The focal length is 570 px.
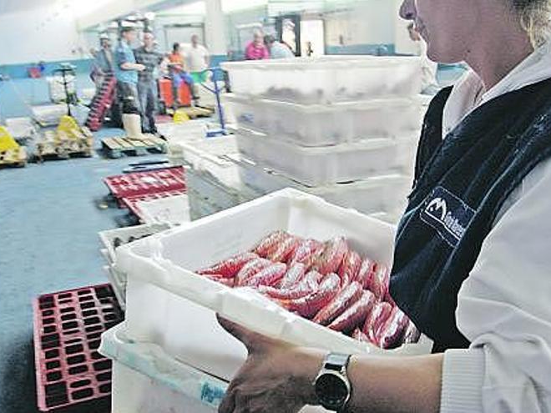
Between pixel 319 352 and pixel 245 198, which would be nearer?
pixel 319 352

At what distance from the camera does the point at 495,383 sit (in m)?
0.66

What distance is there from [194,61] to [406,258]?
1106 centimetres

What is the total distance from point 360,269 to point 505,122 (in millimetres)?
754

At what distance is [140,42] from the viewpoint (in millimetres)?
8806

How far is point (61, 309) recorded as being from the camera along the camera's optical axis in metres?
2.54

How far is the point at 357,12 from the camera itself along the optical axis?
1430 cm

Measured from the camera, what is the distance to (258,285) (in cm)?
138

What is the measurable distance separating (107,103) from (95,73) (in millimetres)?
1255

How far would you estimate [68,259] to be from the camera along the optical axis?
3.58 metres

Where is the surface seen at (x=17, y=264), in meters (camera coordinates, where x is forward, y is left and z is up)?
(3.52, 1.57, -0.35)

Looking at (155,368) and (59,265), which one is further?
(59,265)

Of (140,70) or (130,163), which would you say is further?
(140,70)

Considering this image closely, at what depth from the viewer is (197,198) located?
9.80 ft

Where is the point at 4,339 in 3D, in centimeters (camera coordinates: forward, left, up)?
(258, 121, -59)

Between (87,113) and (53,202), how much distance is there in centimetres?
589

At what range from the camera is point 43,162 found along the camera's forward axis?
6777 millimetres

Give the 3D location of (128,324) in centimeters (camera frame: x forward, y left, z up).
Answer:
(123, 31, -25)

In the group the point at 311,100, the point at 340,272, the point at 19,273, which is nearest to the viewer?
the point at 340,272

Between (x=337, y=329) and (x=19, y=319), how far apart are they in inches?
81.7

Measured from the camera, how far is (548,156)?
2.17 ft

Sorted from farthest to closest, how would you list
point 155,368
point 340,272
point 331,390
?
point 340,272 → point 155,368 → point 331,390

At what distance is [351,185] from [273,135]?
1.29 feet
